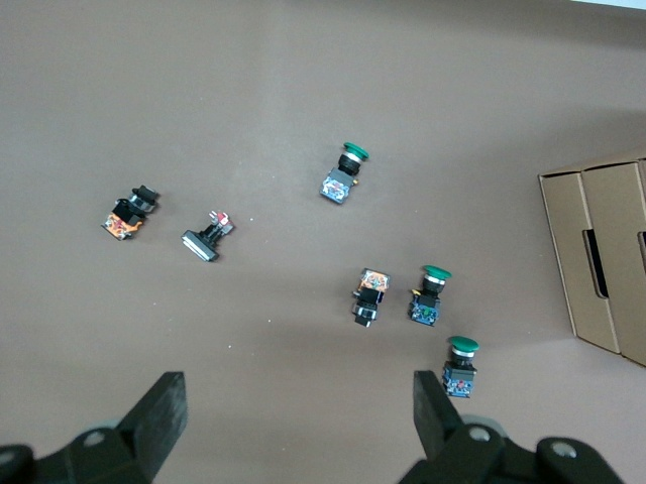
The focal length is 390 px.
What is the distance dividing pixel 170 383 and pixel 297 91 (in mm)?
475

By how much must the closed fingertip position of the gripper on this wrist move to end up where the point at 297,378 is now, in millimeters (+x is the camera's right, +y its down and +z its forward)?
(-30, 133, 392)

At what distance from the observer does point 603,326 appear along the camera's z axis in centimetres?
49.3

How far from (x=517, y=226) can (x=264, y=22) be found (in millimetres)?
451

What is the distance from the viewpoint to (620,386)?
1.858 ft

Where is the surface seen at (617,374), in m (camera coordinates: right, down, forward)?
(0.426, 0.192, 0.565)

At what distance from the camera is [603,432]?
569 millimetres

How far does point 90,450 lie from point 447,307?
0.513m

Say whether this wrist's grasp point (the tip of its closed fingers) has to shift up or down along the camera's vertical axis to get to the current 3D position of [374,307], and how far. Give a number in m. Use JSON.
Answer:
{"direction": "down", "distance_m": 0.027}

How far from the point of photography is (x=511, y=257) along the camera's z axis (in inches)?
21.78

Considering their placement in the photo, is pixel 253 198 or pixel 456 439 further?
pixel 253 198

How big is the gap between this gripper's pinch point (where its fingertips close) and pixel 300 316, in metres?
0.391

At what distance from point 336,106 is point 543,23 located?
310 millimetres

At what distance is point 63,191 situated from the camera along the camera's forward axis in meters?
0.536

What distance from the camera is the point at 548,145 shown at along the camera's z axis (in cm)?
54.6

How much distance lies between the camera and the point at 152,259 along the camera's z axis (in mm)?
543

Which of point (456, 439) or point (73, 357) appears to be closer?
point (456, 439)

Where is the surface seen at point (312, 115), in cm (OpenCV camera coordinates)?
(-1.8, -17.6, 53.7)

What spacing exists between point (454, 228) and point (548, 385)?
0.887 feet

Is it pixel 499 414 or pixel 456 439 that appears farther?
pixel 499 414

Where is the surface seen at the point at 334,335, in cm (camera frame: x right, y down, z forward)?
(1.3, 13.0, 55.4)

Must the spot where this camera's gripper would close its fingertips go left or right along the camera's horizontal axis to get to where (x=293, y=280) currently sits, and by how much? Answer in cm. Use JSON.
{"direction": "left", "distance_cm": 3.4}

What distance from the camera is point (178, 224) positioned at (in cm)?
54.1

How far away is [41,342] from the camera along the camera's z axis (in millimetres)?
546

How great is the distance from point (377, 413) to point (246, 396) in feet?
0.619
